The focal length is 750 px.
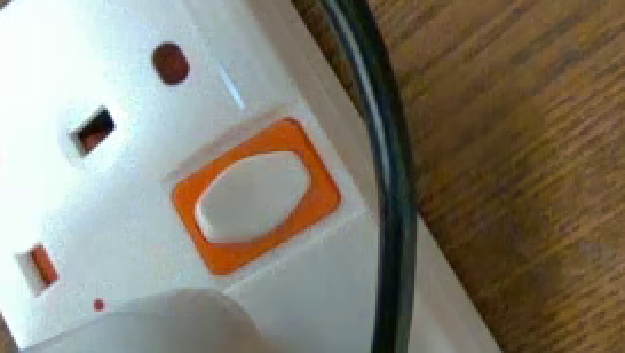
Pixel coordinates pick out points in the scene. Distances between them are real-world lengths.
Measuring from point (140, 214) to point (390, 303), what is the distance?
42mm

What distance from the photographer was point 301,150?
0.107 m

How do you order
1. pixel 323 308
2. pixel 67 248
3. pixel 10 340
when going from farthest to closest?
pixel 10 340
pixel 67 248
pixel 323 308

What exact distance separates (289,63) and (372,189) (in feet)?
0.075

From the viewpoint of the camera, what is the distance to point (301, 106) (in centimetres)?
10.9

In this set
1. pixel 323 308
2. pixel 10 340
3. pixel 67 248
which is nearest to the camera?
pixel 323 308

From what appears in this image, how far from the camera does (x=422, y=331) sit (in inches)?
3.89

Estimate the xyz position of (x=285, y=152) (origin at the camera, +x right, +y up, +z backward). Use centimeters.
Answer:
(-0.3, 0.3, -10.7)

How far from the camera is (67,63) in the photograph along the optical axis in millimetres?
122

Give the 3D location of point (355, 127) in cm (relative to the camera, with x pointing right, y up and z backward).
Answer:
(0.7, 0.8, -11.7)

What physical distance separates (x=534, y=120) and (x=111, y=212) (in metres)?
0.066

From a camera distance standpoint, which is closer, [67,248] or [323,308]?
[323,308]

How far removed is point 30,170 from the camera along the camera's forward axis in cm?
12.7

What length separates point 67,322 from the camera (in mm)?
123

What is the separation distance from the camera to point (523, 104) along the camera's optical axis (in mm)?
112

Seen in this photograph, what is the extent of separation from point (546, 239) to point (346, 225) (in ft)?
0.105

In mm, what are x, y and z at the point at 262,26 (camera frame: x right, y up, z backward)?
(-7, 22, -115)

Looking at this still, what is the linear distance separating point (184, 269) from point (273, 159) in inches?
0.81

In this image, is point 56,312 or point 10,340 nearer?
point 56,312

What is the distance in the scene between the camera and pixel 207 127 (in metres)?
0.112

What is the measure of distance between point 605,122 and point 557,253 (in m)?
0.021

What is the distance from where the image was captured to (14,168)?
0.128 metres

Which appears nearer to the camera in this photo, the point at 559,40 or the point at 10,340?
the point at 559,40
